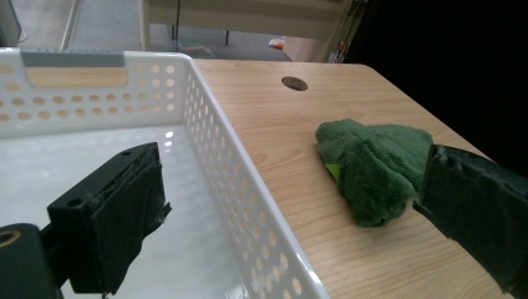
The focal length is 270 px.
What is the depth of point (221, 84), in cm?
42.2
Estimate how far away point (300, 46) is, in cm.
210.6
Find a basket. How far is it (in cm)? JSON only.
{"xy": [222, 252], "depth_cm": 22.1}
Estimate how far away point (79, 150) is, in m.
0.265
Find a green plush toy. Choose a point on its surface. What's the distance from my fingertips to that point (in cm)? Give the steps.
Where the fingertips would meet: pixel (287, 167), depth ≈ 11.4 cm
Green plush toy: pixel (375, 155), depth ≈ 26.1 cm
Forward = object depth - fingertip depth = 26.1 - 11.4 = 14.7 cm
Right of the fingertips ≈ 9.8 cm
Down from the fingertips ≈ -0.2 cm
Total distance = √(forward² + right² + down²) = √(14.7² + 9.8² + (-0.2)²) = 17.7 cm
